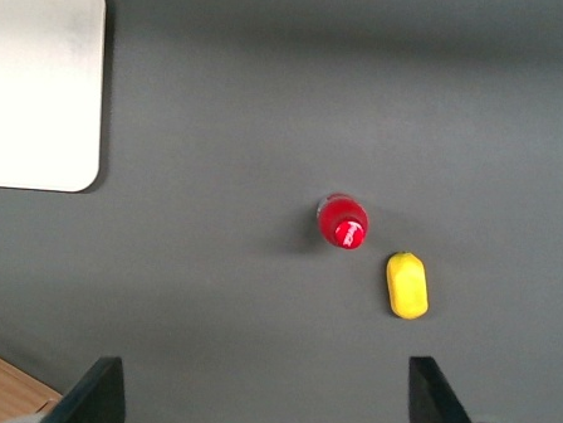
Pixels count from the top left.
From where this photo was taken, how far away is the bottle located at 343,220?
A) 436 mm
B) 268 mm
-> A
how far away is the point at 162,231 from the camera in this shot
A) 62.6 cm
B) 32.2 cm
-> A
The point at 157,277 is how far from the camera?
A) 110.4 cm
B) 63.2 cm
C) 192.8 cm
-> B
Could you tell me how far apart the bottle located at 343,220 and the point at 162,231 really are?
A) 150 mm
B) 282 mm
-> B
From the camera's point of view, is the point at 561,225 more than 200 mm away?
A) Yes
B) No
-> A
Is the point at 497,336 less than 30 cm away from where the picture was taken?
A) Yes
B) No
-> B
